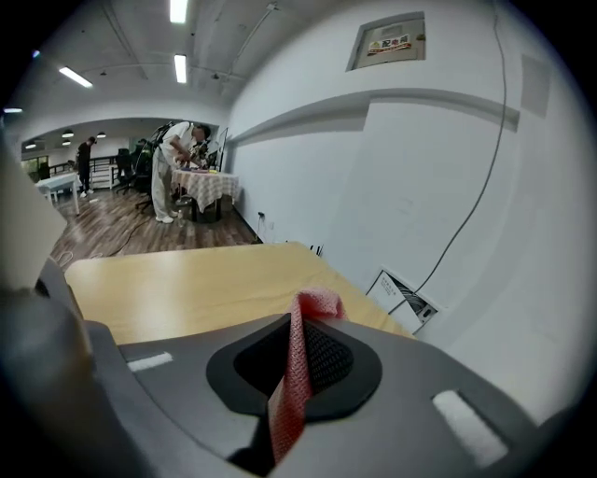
Question: Which is closer: the cloth at column 317, row 302, pixel column 421, row 274?
Answer: cloth at column 317, row 302

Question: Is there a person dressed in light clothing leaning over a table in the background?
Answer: Yes, a person in light clothing is leaning over a table.

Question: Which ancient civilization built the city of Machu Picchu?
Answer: The Inca built Machu Picchu.

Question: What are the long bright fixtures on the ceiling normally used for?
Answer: Lighting the room

Question: Which of pixel column 168, row 257 and pixel column 409, row 186 is the camera farther from?
Answer: pixel column 409, row 186

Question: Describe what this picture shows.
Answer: A wide-angle view of an indoor workspace shows a dark gripper with a reddish strip of fabric, a light wooden tabletop, a white wall and people in the background.

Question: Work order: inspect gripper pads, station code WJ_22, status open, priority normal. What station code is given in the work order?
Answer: The station code is WJ_22.

